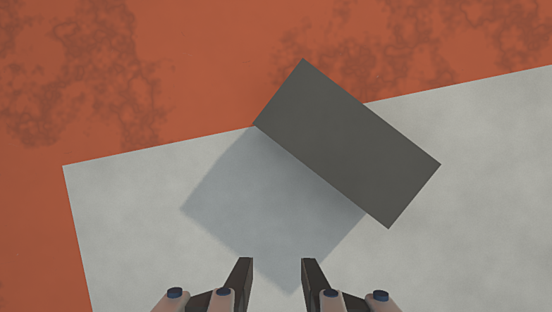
For the log: distance between the block located at column 346, row 144 and the spot at column 69, row 210?
9.3 inches

Tell me the distance between the camera and the block located at column 346, row 144.
7.8 inches

Let me know the depth of the spot at column 48, row 122.
10.1 inches

how about the spot at column 549, row 261, is it farther than 20 inches from the camera
No

What's the range from the camera to the spot at column 69, row 210?
10.2 inches

distance camera the spot at column 1, row 130
10.2 inches

What's the distance to the spot at column 85, row 306 from the camera position?
10.2 inches

